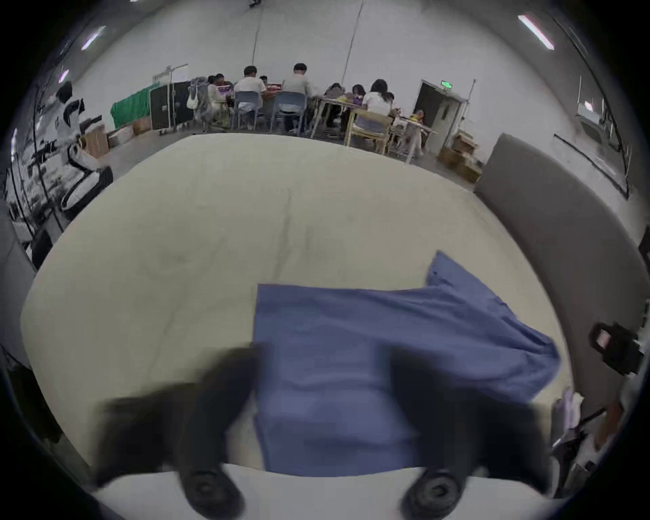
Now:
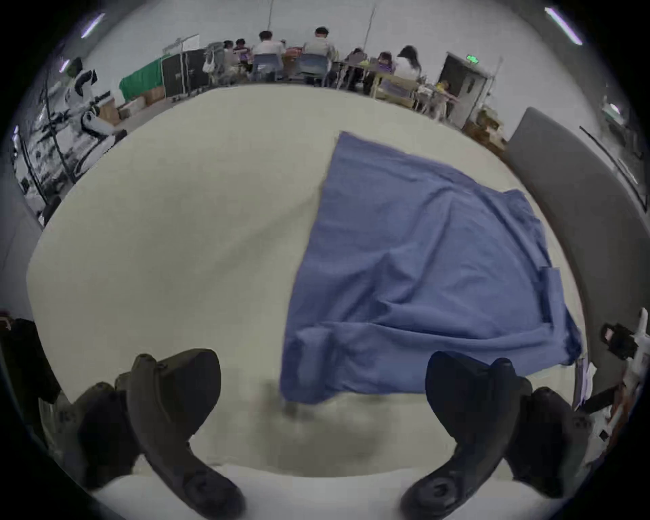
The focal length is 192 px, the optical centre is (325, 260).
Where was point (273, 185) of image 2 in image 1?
[214, 308]
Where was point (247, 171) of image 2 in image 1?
[194, 288]
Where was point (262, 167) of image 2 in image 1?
[207, 282]
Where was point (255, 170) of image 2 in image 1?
[201, 286]
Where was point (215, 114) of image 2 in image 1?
[178, 187]
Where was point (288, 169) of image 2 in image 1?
[229, 285]
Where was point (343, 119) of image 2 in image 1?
[299, 191]
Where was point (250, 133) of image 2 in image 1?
[202, 226]
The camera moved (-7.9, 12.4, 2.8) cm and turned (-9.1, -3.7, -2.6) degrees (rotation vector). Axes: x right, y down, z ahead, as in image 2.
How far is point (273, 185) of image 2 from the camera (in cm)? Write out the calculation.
In image 1: (214, 308)
Lens distortion: too large to triangulate
Estimated depth: about 23.9 cm
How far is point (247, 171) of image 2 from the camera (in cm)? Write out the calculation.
In image 1: (194, 288)
Lens distortion: too large to triangulate
Estimated depth: about 25.0 cm
